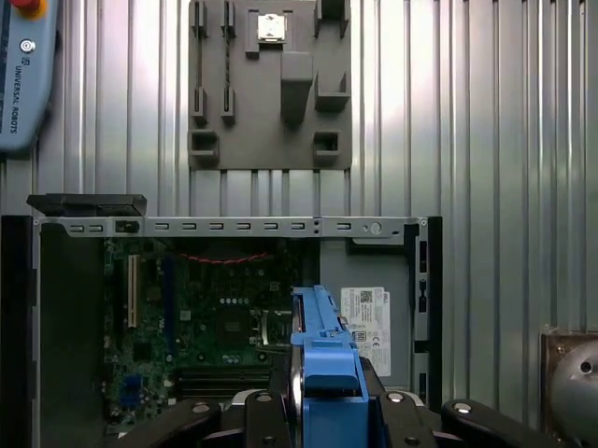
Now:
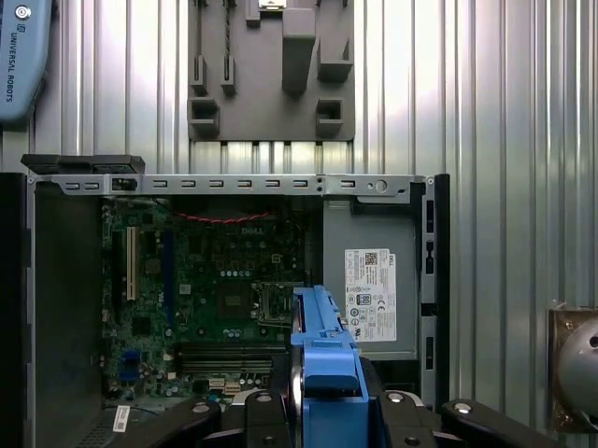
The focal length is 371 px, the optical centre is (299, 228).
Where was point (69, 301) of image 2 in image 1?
[72, 332]
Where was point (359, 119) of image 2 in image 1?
[356, 146]
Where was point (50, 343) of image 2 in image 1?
[54, 377]
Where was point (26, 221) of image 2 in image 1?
[32, 262]
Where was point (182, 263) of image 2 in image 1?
[182, 290]
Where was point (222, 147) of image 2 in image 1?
[222, 174]
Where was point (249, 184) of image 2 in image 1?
[248, 226]
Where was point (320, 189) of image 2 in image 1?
[316, 231]
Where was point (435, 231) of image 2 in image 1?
[428, 270]
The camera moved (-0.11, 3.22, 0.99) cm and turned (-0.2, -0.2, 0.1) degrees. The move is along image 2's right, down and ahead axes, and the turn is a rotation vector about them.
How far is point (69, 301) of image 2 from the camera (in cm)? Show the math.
Match in image 1: (72, 332)
Lens distortion: small
Corrected for the turn = (72, 332) rotated by (0.2, 0.2, -0.1) degrees = (74, 331)
Parallax in y = 331 - 301 = 30 px
Pixels from centre = 331 - 228 = 103 px
Depth = (focal length * move down - pixels from centre * move ahead) / parallax = (371 * 3.22 - 103 * 0.99) / 30 = (1194.62 - 101.97) / 30 = 1092.65 / 30 = 36.4 cm
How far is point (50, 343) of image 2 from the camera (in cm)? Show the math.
Match in image 1: (54, 377)
Lens distortion: small
Corrected for the turn = (54, 377) rotated by (0.2, 0.2, -0.1) degrees = (56, 376)
Parallax in y = 376 - 343 = 33 px
Pixels from centre = 376 - 228 = 148 px
Depth = (focal length * move down - pixels from centre * move ahead) / parallax = (371 * 3.22 - 148 * 0.99) / 33 = (1194.62 - 146.52) / 33 = 1048.1 / 33 = 31.8 cm
